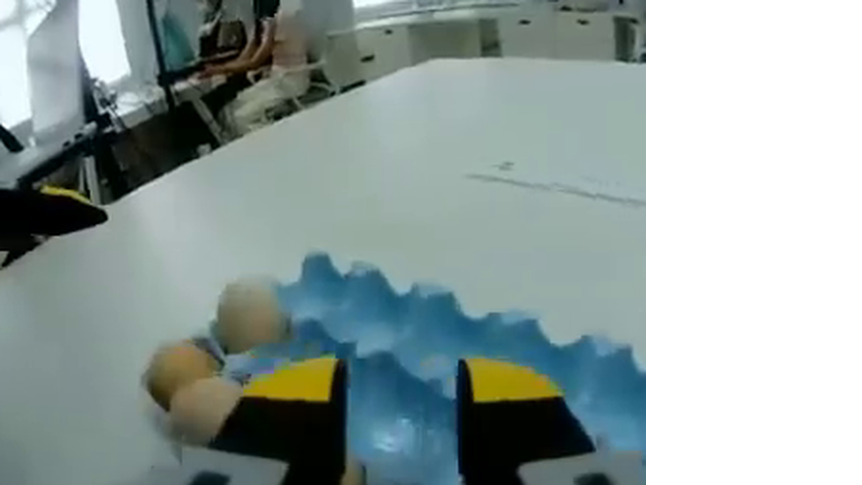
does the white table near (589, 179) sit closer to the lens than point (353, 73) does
yes
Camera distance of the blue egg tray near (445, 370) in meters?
0.168 metres
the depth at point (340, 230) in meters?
0.351 metres
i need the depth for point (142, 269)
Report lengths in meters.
0.379 metres
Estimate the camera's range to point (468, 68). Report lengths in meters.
0.814 metres
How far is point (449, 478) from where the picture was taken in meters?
0.127 metres
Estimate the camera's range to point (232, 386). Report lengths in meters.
0.165 metres
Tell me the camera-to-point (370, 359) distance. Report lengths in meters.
0.179 metres
